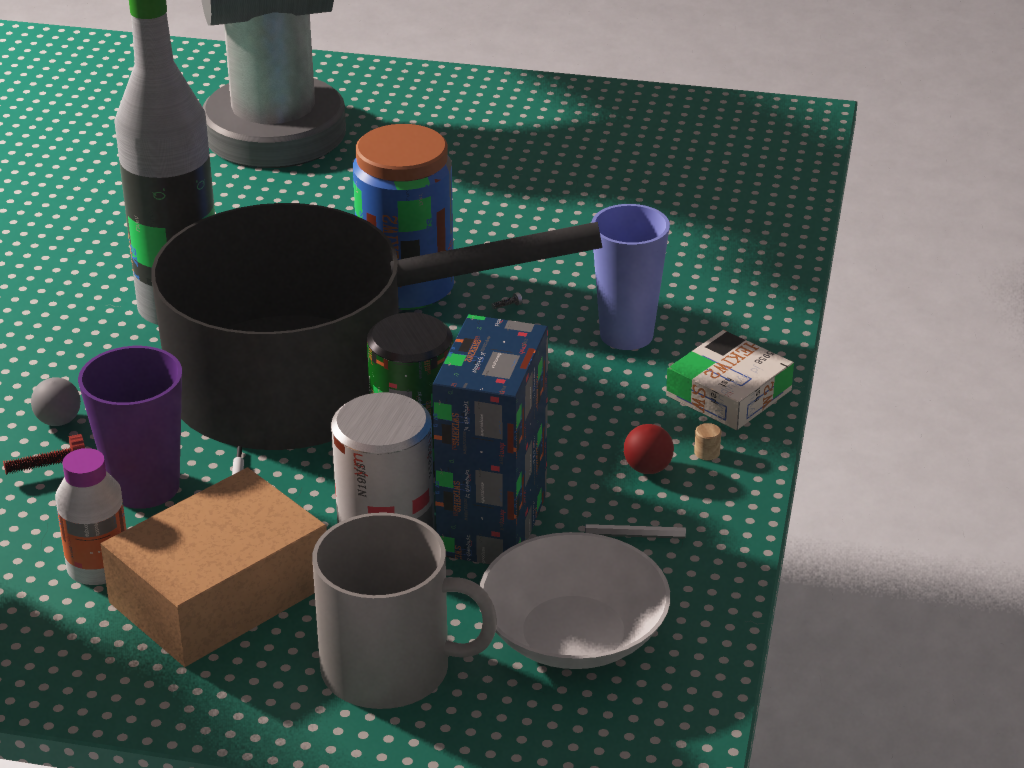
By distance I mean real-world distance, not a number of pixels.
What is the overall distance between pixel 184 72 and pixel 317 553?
94.2 centimetres

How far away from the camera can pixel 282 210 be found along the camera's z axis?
71.97 inches

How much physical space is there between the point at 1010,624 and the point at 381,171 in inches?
50.96

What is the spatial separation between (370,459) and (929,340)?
188.1cm

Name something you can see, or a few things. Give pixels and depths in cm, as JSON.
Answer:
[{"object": "cylinder", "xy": [707, 441], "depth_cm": 171.0}]

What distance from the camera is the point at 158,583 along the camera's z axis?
151.1cm

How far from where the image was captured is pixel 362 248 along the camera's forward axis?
1.818 metres

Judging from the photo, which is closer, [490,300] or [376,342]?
[376,342]

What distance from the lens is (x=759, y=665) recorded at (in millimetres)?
1526

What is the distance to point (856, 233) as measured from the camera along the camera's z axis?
353.9cm

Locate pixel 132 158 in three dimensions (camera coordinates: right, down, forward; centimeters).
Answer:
(-31.7, -18.8, 178.9)

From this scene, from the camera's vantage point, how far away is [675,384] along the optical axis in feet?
5.838

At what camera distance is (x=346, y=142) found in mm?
2149

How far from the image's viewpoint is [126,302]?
1.912 meters

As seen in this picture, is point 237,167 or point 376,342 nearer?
point 376,342

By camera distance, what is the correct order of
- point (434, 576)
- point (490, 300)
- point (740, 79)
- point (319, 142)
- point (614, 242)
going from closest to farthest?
point (434, 576) < point (614, 242) < point (490, 300) < point (319, 142) < point (740, 79)

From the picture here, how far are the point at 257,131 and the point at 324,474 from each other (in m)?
0.512

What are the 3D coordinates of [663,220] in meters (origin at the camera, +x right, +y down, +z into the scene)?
(0.128, -0.138, 1.811)
